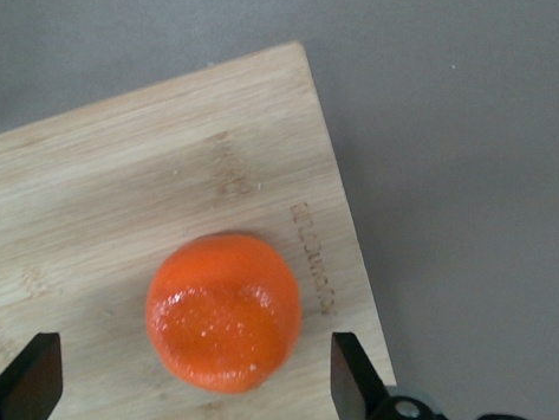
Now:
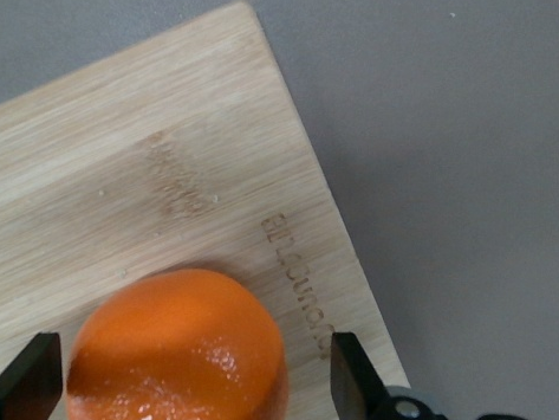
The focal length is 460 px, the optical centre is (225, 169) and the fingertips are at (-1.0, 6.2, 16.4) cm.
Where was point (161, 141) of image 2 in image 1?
[224, 139]
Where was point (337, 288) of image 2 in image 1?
[340, 262]
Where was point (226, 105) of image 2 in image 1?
[275, 118]
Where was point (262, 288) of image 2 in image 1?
[286, 255]
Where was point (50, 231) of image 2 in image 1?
[134, 196]
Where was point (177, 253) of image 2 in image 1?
[226, 223]
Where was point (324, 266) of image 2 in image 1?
[332, 245]
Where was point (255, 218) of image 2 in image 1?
[286, 203]
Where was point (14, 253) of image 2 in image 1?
[106, 209]
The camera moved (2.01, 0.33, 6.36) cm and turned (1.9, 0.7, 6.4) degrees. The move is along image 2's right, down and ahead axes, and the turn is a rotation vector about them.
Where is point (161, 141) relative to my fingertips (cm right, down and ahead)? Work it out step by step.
Match in image 1: (224, 139)
Lens distortion: small
Without the rotation = (224, 139) rotated by (-1.9, -0.7, -6.4) degrees = (216, 155)
Shift in x = 216 - 161 = 55 px
Pixels from centre = 216 - 225 = -9 px
Depth = (focal length × move right - pixels from centre × move ahead) / shift = (460 × 2.01 - (-9) × 6.36) / 55 = (924.6 - (-57.24)) / 55 = 981.84 / 55 = 17.9 cm
Right of the camera = (x - centre x) × depth / focal length = (161 - 225) × 17.9 / 460 = -2.5 cm
Down from the camera = (y - centre y) × depth / focal length = (141 - 169) × 17.9 / 460 = -1.1 cm
From the fingertips = (right, down, depth) - fingertips = (-2.5, -1.1, 17.9) - (-1.0, 6.2, 16.4) = (-1.5, -7.3, 1.5) cm
Between the fingers? no
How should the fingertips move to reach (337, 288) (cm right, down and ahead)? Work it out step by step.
Match in image 1: (340, 262)
Lens distortion: small
Without the rotation = (340, 262) rotated by (-1.9, -0.7, -6.4) degrees = (345, 264)
Shift in y = 264 - 288 = -24 px
Pixels from centre = 264 - 169 = 95 px
Depth = (focal length × move down - pixels from centre × move ahead) / shift = (460 × 0.33 - 95 × 6.36) / (-24) = (151.8 - 604.2) / (-24) = -452.4 / (-24) = 18.8 cm
Right of the camera = (x - centre x) × depth / focal length = (337 - 225) × 18.8 / 460 = 4.6 cm
Down from the camera = (y - centre y) × depth / focal length = (288 - 169) × 18.8 / 460 = 4.9 cm
From the fingertips = (right, down, depth) - fingertips = (4.6, 4.9, 18.8) - (-1.0, 6.2, 16.4) = (5.6, -1.3, 2.4) cm
Between the fingers? no
